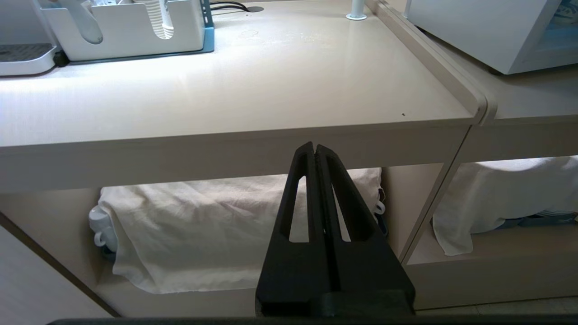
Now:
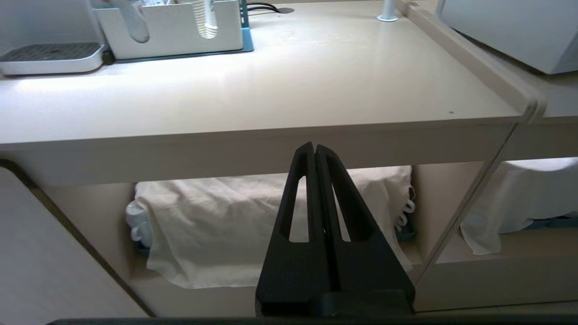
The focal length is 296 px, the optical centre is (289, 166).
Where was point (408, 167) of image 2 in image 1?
[377, 168]
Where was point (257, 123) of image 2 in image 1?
[202, 127]
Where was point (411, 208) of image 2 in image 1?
[381, 210]
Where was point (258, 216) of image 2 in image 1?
[225, 219]
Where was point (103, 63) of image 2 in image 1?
[55, 65]
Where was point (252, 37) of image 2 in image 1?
[215, 37]
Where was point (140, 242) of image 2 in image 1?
[105, 247]
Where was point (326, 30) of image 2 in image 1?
[292, 29]
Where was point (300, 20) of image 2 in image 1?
[266, 20]
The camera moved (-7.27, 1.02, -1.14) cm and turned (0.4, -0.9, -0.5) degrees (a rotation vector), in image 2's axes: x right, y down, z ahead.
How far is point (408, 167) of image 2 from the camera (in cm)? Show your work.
In image 1: (377, 168)
Lens distortion: small
Corrected for the turn = (377, 168) rotated by (-0.4, 0.9, 0.5) degrees = (382, 171)
Parallax in x = 382 - 408 = -26 px
Pixels from centre = 382 - 289 = 93 px
Depth = (focal length * move right - pixels from centre * move ahead) / parallax = (296 * (-7.27) - 93 * (-1.14)) / (-26) = (-2151.92 - (-106.02)) / (-26) = -2045.9 / (-26) = 78.7 cm
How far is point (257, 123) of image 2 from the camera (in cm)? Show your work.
In image 1: (202, 127)
Lens distortion: small
Corrected for the turn = (202, 127) rotated by (-0.4, 0.9, 0.5) degrees = (207, 129)
Parallax in x = 207 - 257 = -50 px
Pixels from centre = 207 - 289 = -82 px
Depth = (focal length * move right - pixels from centre * move ahead) / parallax = (296 * (-7.27) - (-82) * (-1.14)) / (-50) = (-2151.92 - 93.48) / (-50) = -2245.4 / (-50) = 44.9 cm
